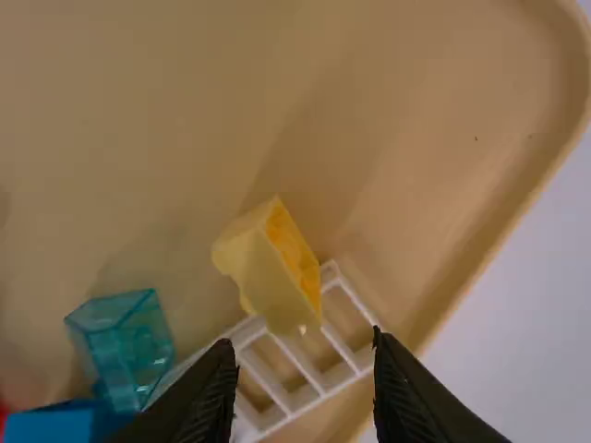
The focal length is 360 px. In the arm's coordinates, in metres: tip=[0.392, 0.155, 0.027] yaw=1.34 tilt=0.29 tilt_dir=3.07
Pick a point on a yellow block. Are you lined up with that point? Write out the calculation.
Yellow block: at (269, 263)
Where the gripper would land: (310, 295)
Offset right in the picture ≈ -0.008 m
Offset up in the picture ≈ 0.025 m
Picture right, in the arm's axes = (cos(yaw), sin(yaw)) = (cos(1.34), sin(1.34)) = (0.229, 0.973)
Picture up, in the arm's axes = (-sin(yaw), cos(yaw)) = (-0.973, 0.229)
Move = offset right · picture right + offset up · picture up = -0.008 · (0.229, 0.973) + 0.025 · (-0.973, 0.229) = (-0.026, -0.002) m
New position = tip + move = (0.392, 0.155) + (-0.026, -0.002) = (0.366, 0.153) m
Length of the move = √((-0.026)² + (-0.002)²) = 0.026 m
Lined up (within 0.02 m)? 0.026 ≥ 0.02, so no
